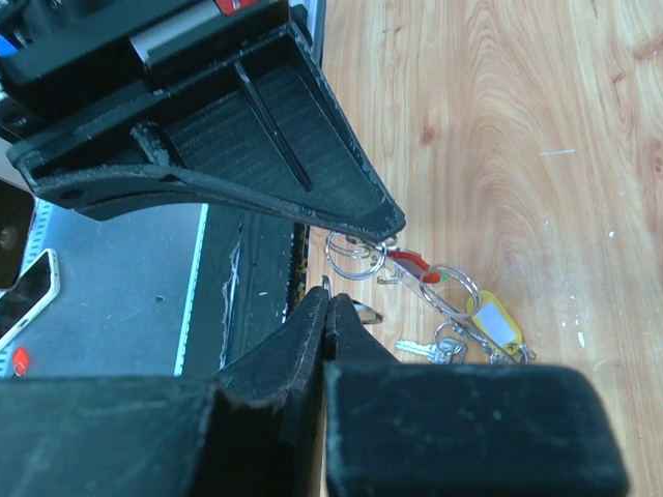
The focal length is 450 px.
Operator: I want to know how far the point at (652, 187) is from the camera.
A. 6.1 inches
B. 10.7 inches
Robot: B. 10.7 inches
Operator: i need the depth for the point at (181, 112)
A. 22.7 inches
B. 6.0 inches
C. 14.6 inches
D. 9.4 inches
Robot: B. 6.0 inches
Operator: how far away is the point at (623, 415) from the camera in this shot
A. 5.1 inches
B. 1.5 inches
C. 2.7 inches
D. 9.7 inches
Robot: D. 9.7 inches
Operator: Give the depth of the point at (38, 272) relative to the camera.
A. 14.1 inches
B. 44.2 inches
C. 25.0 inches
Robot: C. 25.0 inches
